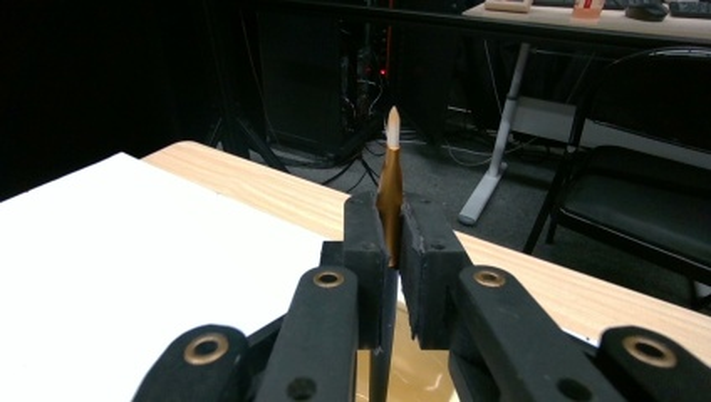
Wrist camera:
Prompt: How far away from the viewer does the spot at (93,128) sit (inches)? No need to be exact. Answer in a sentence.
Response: It's roughly 47 inches from the lens.

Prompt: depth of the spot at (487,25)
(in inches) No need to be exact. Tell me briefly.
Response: 33 inches.

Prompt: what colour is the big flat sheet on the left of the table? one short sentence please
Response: the sheet is white.

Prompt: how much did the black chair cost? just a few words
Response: can't tell from the photo

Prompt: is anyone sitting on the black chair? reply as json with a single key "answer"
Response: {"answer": "no"}

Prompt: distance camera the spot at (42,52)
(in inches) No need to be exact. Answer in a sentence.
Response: That's 40 inches.

